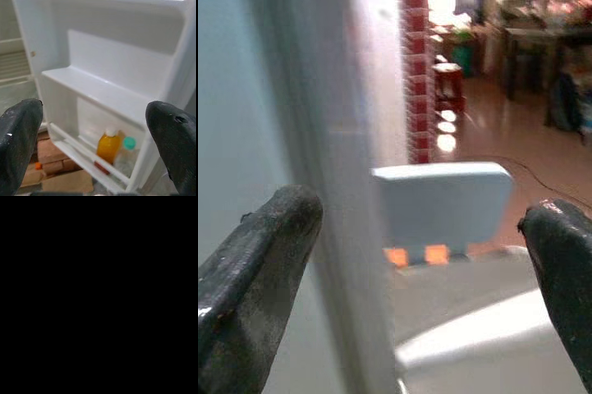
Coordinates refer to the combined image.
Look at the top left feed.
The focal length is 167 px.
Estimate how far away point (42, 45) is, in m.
0.441
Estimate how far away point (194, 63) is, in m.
0.238
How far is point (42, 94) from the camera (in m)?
0.512
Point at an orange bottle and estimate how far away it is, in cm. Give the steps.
Position in the image: (109, 147)
Endpoints: (99, 140), (119, 149)
Apparent size = √((119 − 99)² + (149 − 140)²) = 22 px
True size ≈ 6.2 cm
Distance from the camera = focal length × true size / apparent size = 167 × 6.2 / 22 = 47.1 cm
